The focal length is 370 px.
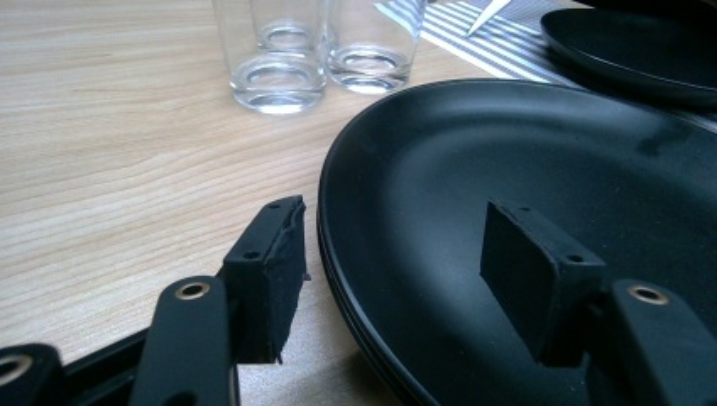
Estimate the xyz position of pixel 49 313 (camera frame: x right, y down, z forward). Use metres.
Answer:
(-0.108, 0.038, 0.127)

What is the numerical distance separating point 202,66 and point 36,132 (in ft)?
0.387

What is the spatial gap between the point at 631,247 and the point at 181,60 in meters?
0.314

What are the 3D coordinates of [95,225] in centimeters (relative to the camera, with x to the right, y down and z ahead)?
(-11.4, 0.9, 15.7)

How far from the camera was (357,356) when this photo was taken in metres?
0.125

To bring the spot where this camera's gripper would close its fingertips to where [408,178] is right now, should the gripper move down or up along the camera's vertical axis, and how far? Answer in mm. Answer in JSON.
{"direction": "up", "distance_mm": 20}

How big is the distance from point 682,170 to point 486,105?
0.101 metres

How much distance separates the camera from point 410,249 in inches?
5.70

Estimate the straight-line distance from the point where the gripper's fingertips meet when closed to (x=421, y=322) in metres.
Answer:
0.031

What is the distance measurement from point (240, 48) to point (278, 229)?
170 millimetres

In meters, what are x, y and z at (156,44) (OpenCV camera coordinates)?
(-0.170, -0.134, 0.305)

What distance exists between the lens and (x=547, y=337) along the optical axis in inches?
2.85

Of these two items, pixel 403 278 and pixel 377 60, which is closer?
pixel 403 278

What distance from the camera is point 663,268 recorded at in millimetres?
141

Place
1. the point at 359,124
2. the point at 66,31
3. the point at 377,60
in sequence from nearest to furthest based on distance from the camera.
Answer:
the point at 359,124, the point at 377,60, the point at 66,31

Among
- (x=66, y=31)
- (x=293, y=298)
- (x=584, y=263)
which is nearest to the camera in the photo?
(x=584, y=263)

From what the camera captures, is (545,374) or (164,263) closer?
(545,374)

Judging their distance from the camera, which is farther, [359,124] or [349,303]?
[359,124]

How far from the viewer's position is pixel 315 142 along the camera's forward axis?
217 millimetres

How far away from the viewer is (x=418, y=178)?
0.174 metres

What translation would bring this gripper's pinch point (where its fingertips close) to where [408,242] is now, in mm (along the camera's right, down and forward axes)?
(10, 8, 34)

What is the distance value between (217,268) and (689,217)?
207 millimetres

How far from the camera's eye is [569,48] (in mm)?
300

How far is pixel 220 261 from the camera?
149 mm

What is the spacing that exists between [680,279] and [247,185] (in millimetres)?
187

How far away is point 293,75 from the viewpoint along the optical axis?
0.223m

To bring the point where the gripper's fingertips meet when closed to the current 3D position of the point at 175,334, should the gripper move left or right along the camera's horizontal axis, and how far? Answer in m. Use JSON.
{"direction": "left", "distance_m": 0.037}
